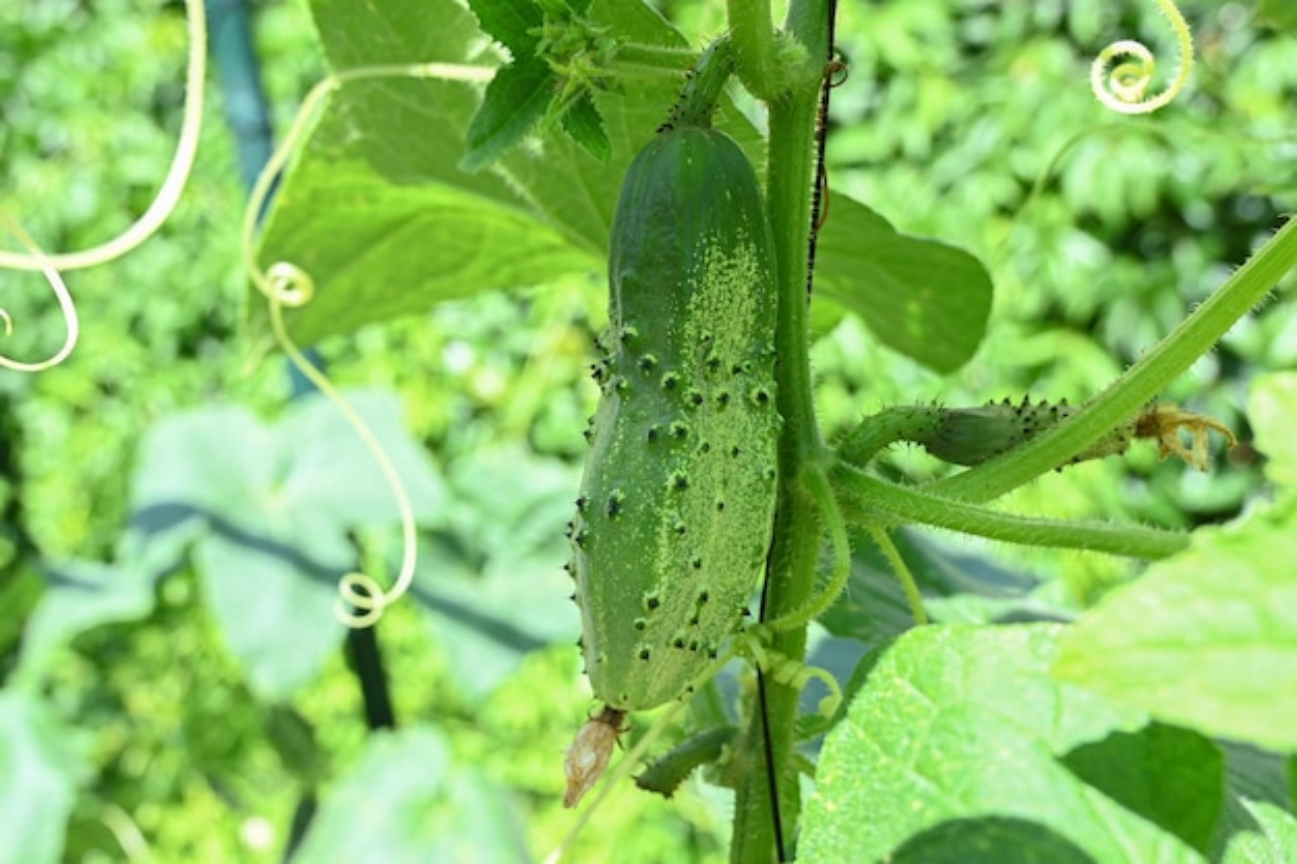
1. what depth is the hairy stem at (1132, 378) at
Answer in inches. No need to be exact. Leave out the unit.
15
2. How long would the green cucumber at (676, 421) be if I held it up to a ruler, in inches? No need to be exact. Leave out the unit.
4
